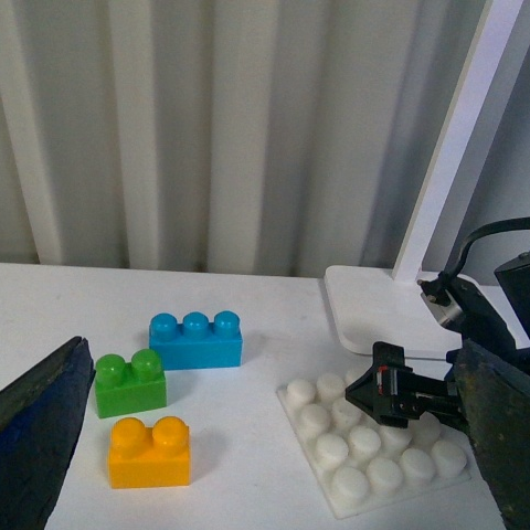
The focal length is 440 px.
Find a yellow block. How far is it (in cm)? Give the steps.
Location: (148, 457)
Endpoints: (108, 453), (189, 451)
Apparent size = sqrt((189 - 108)**2 + (453 - 451)**2) = 81 px
Actual size ~ 6.2 cm
Depth = focal length * actual size / apparent size = 440 * 6.2 / 81 = 33.7 cm
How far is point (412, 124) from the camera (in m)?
0.593
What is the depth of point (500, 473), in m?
0.084
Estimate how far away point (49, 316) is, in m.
0.543
